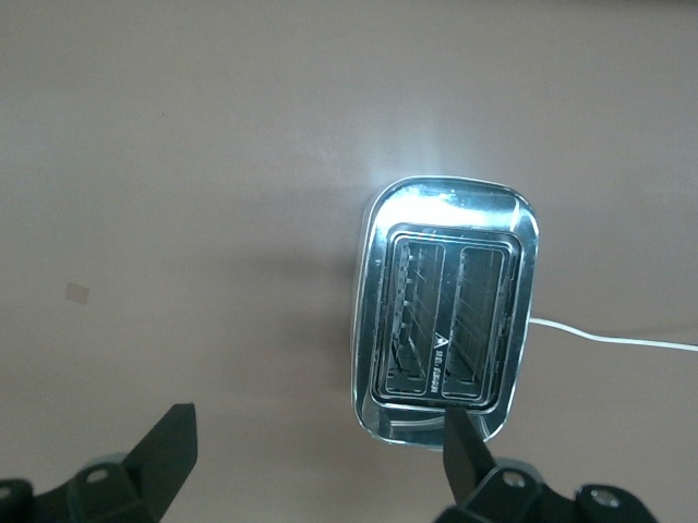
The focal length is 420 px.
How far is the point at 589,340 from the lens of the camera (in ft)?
1.880

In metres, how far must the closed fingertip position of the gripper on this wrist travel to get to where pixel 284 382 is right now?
0.434

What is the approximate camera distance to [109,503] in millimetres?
96

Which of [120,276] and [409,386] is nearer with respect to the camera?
[409,386]

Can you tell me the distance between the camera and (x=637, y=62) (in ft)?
1.722

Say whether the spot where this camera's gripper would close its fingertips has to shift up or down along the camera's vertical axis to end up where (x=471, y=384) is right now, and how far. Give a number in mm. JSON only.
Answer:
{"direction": "down", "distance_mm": 56}

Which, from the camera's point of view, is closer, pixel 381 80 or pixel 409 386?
pixel 409 386

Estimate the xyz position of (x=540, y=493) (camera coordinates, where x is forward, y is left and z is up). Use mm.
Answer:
(102, -46, -56)

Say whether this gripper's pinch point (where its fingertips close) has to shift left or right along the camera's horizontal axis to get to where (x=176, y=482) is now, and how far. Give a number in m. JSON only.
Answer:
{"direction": "left", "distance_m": 0.045}

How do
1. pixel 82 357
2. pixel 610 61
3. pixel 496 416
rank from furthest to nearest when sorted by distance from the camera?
pixel 82 357
pixel 610 61
pixel 496 416

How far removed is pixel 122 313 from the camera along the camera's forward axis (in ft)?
1.845

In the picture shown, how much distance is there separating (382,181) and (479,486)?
0.462 meters

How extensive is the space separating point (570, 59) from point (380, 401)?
0.476 m

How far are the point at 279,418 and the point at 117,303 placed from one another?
269 millimetres

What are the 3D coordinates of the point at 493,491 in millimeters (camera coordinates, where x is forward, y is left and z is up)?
(101, -34, -55)

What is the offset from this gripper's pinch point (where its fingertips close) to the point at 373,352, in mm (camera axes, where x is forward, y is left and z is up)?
(221, -31, -22)

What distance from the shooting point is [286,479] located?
0.597 m

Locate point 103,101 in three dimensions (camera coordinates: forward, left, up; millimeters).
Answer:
(526, 313, 203)

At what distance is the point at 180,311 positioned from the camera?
563mm

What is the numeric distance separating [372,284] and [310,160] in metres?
0.231

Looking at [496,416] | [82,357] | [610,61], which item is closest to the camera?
[496,416]

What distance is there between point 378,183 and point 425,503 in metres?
0.459

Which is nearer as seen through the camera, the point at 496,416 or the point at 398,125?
the point at 496,416

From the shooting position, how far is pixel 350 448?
591 millimetres

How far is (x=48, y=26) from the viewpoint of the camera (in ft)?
1.687

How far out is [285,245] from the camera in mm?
553

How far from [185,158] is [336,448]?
44.1 cm
